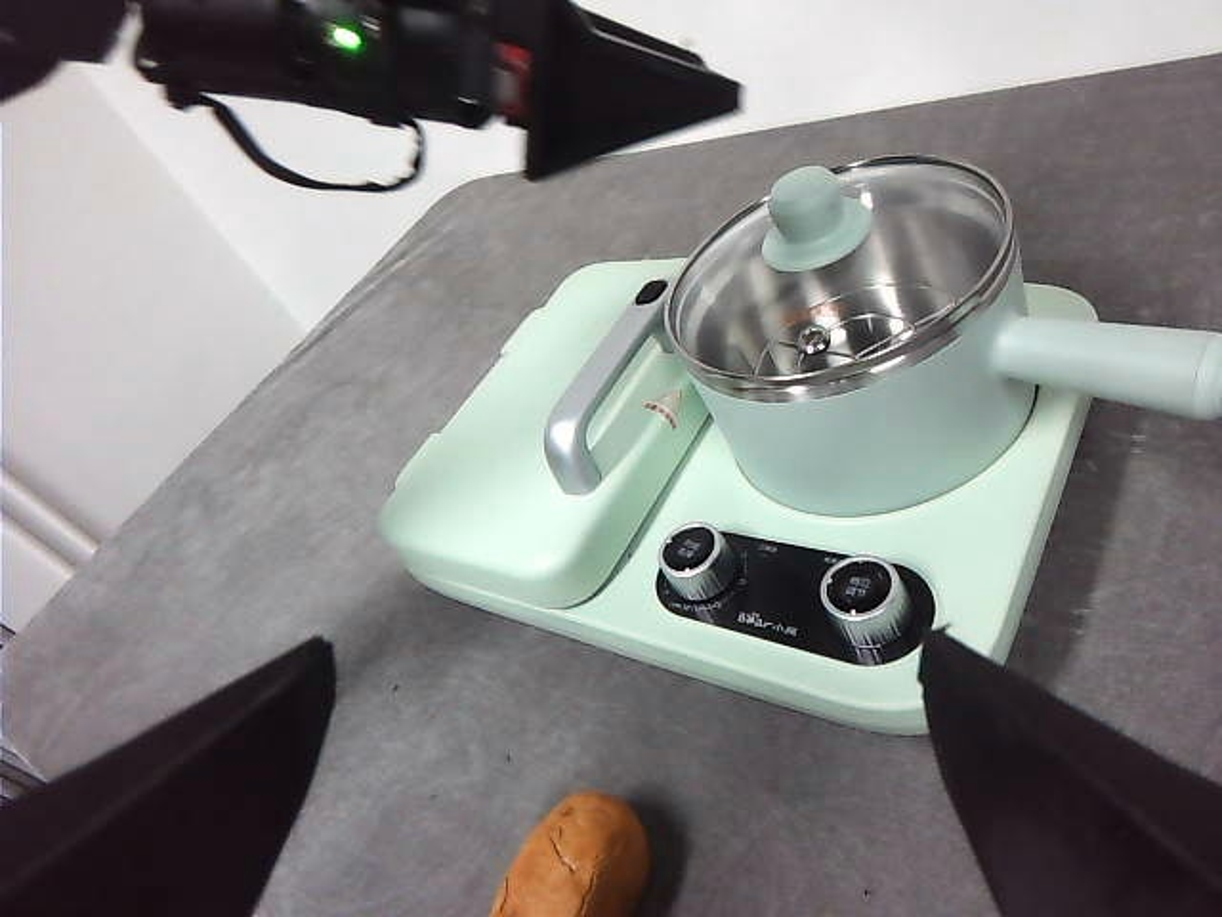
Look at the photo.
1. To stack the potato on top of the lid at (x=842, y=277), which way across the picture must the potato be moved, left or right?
right
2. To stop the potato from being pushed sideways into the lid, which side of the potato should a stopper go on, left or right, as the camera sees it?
right
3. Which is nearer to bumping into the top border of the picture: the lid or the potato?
the lid
